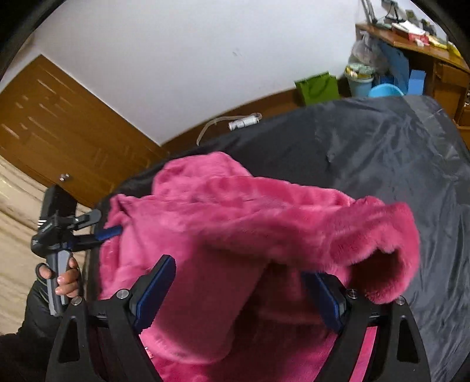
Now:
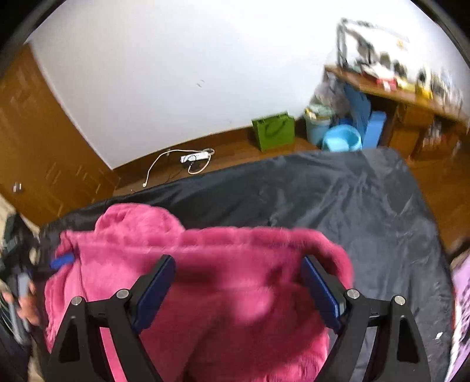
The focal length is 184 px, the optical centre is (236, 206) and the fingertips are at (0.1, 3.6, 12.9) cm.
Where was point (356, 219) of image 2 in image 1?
[405, 156]
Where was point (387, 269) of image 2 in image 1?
[438, 207]
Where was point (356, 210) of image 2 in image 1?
[405, 148]
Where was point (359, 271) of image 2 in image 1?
[413, 205]
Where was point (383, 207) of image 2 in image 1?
[429, 148]
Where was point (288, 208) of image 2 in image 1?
[342, 145]
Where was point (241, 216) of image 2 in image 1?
[301, 153]
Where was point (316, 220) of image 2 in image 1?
[370, 155]
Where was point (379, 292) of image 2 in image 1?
[433, 230]
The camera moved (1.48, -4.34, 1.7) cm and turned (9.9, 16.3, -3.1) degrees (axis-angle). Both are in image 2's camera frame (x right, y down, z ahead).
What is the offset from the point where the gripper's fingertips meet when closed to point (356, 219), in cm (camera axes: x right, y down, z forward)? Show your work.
Same point in image 1: (405, 156)
Lens distortion: too large to triangulate
Estimated depth ≈ 22.5 cm
Right of the camera ≈ 17.4 cm
Down from the camera ≈ 2.0 cm
From the fingertips = (right, down, depth) - fingertips = (17.4, 2.0, 22.5) - (0.1, 3.6, 12.9) = (17.3, -1.6, 9.6) cm
Would the fingertips close on that exact spot? no
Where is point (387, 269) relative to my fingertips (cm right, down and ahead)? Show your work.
Same point in image 1: (438, 207)
Lens distortion: too large to triangulate
Estimated depth ≈ 17.4 cm
Right of the camera ≈ 20.4 cm
Down from the camera ≈ 8.5 cm
From the fingertips = (right, down, depth) - fingertips = (20.4, 8.5, 17.4) - (0.1, 3.6, 12.9) = (20.3, 4.9, 4.5) cm
Would the fingertips close on that exact spot? no
